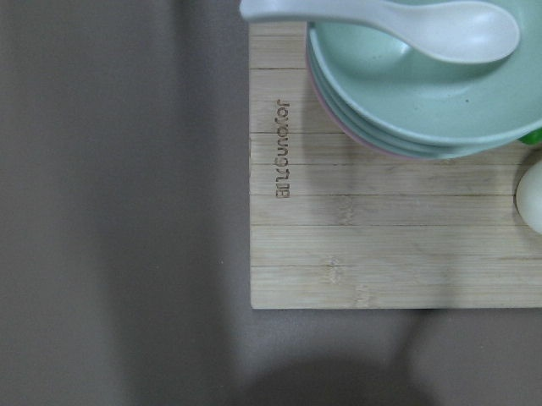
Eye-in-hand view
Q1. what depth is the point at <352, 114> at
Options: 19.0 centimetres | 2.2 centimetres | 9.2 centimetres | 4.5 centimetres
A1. 19.0 centimetres

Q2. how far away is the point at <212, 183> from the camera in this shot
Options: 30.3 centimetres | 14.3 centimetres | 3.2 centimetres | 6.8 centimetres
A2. 30.3 centimetres

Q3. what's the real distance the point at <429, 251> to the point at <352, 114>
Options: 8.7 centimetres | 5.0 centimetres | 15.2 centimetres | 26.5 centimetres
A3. 15.2 centimetres

